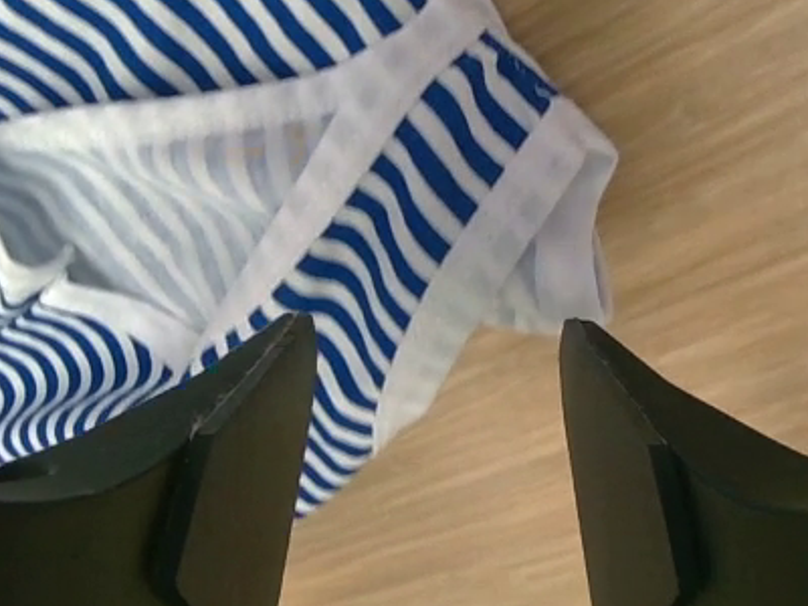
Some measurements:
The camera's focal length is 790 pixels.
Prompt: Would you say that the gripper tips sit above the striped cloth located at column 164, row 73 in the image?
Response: no

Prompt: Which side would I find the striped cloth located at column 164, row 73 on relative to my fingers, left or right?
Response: left

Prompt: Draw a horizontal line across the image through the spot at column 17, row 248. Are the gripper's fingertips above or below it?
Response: below

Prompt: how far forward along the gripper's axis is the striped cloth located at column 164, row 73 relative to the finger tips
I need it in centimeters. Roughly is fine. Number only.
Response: 8

